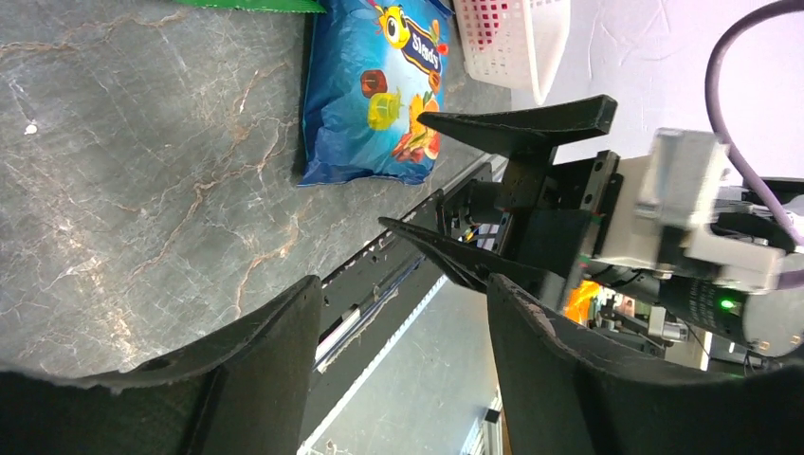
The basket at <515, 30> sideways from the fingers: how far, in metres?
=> right 0.130 m
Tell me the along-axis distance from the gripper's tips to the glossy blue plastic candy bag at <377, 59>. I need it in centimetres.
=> 22.2 cm
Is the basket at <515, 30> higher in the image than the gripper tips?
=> yes
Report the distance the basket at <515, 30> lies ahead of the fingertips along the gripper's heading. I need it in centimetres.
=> 40.2 cm
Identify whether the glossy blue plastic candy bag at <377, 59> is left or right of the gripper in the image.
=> left
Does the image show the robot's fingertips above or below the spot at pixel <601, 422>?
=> above
